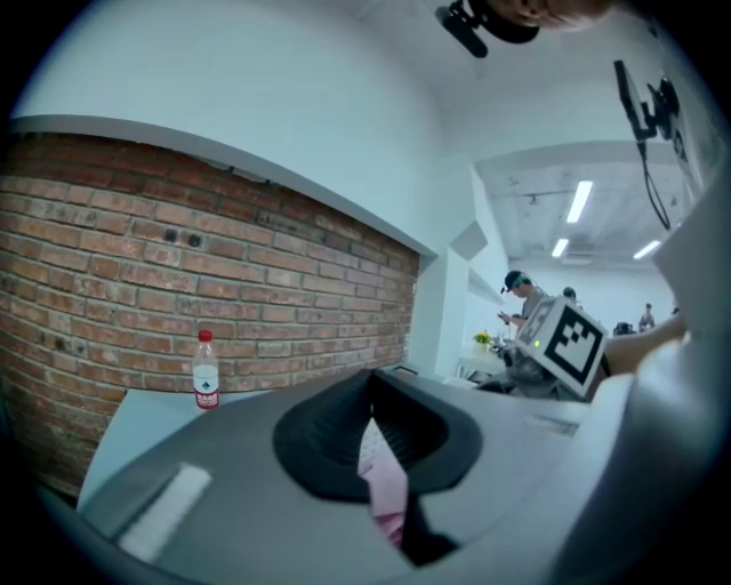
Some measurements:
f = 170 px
nearest pick (point 497,191, point 299,320):
Point 299,320.
distance from point 278,310 to point 291,255:
18.8 cm.
farther target (point 210,335, point 408,353):
Point 408,353.
point 442,261-point 278,310 closer to camera:
Point 278,310.
measured depth of point 291,255:
54.6 cm.
